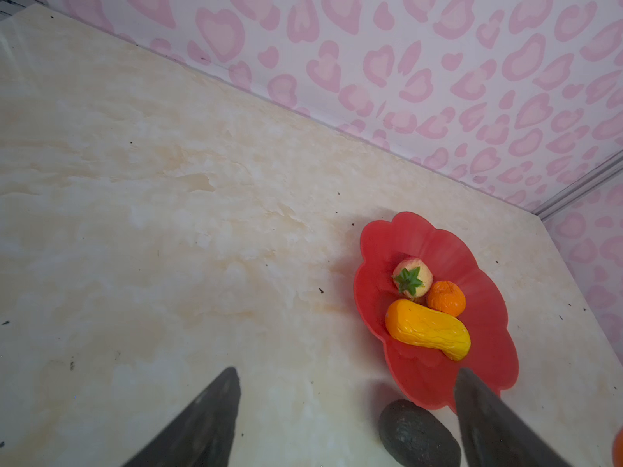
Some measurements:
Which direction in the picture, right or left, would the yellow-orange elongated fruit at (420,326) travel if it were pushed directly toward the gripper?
left

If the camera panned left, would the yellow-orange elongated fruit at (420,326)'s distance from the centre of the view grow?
yes

